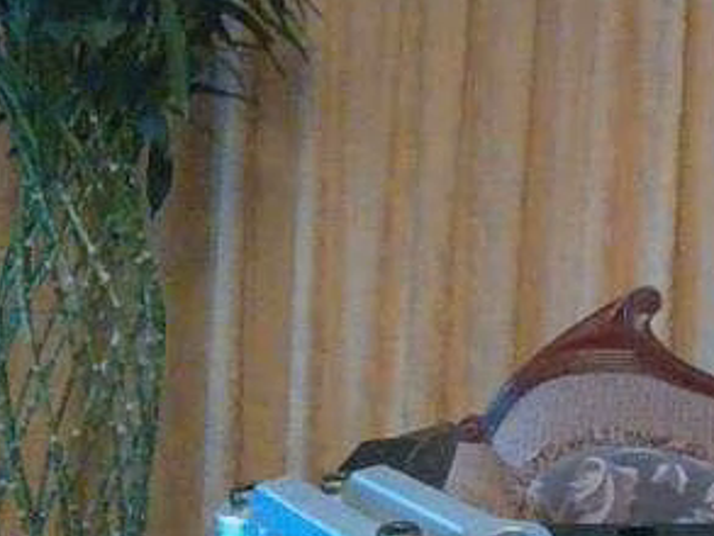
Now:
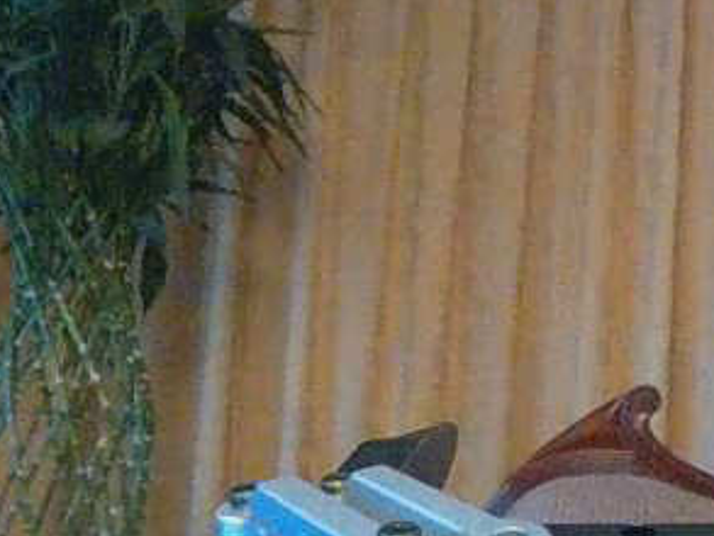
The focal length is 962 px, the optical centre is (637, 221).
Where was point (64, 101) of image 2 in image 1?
[61, 2]
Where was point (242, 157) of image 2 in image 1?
[243, 59]
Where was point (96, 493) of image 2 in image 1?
[112, 389]
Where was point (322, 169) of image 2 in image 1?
[326, 73]
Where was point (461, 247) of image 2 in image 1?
[466, 151]
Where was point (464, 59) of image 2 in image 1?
out of view
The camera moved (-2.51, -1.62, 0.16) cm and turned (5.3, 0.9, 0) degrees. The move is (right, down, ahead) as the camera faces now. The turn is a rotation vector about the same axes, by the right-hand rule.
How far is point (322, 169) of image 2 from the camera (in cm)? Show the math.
Same point in image 1: (326, 73)
Lens distortion: small
With the camera's turn undone = (326, 73) rotated by (-5.3, -0.9, 0) degrees = (312, 163)
Disparity in x = 312 − 322 = -10 px
Pixels from centre = 312 − 637 = -325 px
Depth = (focal length × move right − pixels from centre × move ahead) / disparity = (962 × (-2.51) − (-325) × 0.16) / (-10) = (-2414.62 − (-52)) / (-10) = -2362.62 / (-10) = 236.3 cm
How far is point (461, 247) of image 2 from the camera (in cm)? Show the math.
Same point in image 1: (466, 151)
Lens distortion: small
With the camera's turn undone = (466, 151) rotated by (-5.3, -0.9, 0) degrees = (451, 240)
Disparity in x = 451 − 461 = -10 px
Pixels from centre = 451 − 637 = -186 px
Depth = (focal length × move right − pixels from centre × move ahead) / disparity = (962 × (-2.51) − (-186) × 0.16) / (-10) = (-2414.62 − (-29.76)) / (-10) = -2384.86 / (-10) = 238.5 cm
